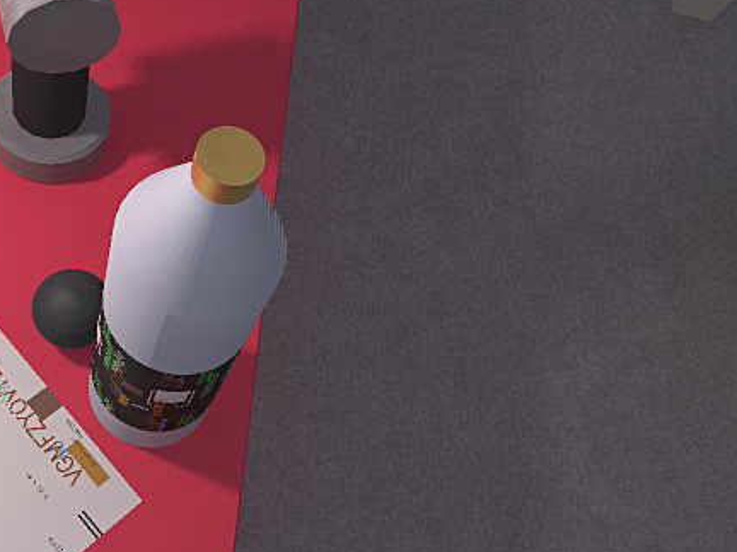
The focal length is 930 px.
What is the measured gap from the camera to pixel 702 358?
1608 millimetres

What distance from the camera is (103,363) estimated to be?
54.6 cm

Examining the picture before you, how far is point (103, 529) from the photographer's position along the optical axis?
60.1 cm

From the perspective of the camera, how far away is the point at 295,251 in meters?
1.452

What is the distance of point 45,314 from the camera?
1.979 ft

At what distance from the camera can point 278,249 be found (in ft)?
1.487

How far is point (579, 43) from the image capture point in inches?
72.68

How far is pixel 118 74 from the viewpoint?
759mm
